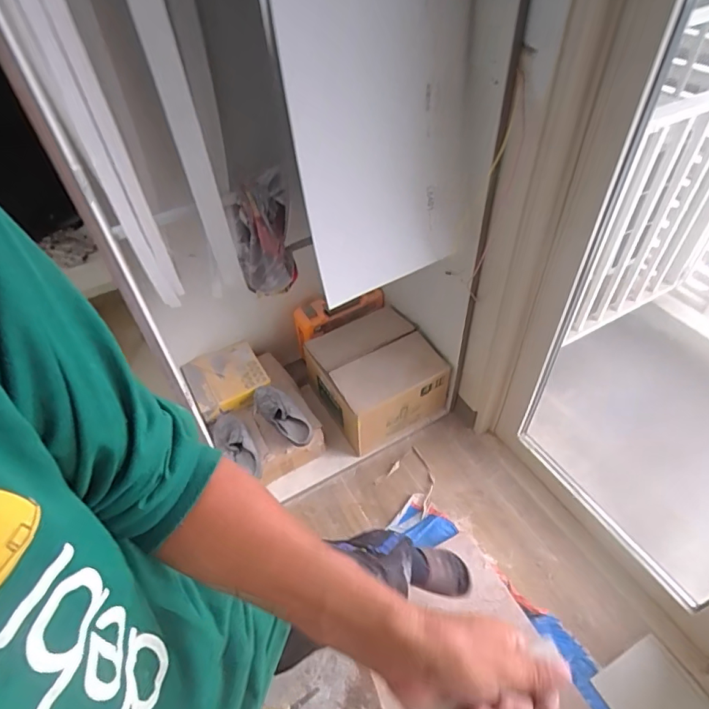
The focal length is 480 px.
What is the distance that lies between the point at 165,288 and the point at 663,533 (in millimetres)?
1587

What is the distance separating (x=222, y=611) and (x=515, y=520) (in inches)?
45.21

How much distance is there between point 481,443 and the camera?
5.152 feet

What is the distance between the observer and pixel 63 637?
25.4cm

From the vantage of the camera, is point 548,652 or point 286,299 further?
point 286,299

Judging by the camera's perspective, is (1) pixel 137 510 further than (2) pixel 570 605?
No

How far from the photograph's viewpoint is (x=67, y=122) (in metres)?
0.713

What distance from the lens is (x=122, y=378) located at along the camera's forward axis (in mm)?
290

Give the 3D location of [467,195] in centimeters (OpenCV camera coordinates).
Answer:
(25.6, -36.3, 108.2)

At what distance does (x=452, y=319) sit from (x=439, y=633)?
3.812 feet

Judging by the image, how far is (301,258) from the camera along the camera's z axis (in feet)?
4.664

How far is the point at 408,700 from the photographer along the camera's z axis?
1.088 feet

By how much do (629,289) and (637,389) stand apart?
1.237 ft

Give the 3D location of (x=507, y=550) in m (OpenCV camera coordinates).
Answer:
(0.427, 0.549, 1.334)

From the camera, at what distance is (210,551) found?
1.144ft

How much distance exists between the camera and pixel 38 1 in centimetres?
59.8

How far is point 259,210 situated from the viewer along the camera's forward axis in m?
1.041

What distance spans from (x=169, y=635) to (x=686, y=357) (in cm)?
186.8

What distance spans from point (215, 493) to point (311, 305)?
125.1cm

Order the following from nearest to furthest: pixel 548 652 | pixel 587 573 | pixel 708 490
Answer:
1. pixel 548 652
2. pixel 587 573
3. pixel 708 490

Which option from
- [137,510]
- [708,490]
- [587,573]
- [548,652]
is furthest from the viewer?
[708,490]

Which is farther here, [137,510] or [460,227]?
[460,227]

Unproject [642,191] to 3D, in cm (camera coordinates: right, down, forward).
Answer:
(86.3, -48.9, 142.9)
